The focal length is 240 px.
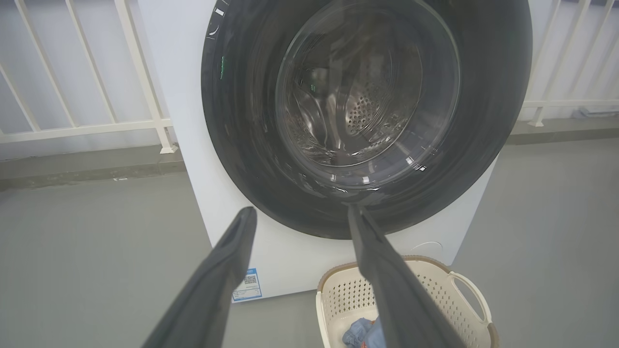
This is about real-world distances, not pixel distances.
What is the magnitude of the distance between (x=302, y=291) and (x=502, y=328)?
0.43 meters

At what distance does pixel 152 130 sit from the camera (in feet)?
3.57

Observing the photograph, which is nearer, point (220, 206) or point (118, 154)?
point (220, 206)

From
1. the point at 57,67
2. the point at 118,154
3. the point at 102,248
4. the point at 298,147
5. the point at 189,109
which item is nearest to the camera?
the point at 189,109

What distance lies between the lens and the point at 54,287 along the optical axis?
0.59m

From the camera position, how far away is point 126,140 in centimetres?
110.3

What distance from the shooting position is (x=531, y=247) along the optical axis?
0.66 m

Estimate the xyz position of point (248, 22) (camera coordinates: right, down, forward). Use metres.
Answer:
(-0.070, -0.169, 0.268)

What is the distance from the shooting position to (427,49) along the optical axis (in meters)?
0.36

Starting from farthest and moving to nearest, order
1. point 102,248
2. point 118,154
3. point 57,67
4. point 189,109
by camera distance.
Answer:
1. point 118,154
2. point 57,67
3. point 102,248
4. point 189,109

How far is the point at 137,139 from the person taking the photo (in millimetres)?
1107

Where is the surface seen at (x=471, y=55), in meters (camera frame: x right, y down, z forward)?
(0.229, -0.160, 0.326)

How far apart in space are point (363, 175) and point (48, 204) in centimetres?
126.1

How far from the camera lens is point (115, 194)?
96.5 cm

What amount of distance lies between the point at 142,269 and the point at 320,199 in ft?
1.89

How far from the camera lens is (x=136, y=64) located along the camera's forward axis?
0.84 meters

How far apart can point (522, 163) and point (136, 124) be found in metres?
1.77

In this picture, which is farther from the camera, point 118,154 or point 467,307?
point 118,154

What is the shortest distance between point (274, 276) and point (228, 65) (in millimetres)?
419

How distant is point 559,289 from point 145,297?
1015mm

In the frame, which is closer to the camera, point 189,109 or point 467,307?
point 189,109

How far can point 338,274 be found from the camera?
480 millimetres

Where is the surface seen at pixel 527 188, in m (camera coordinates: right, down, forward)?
(0.872, 0.075, 0.917)
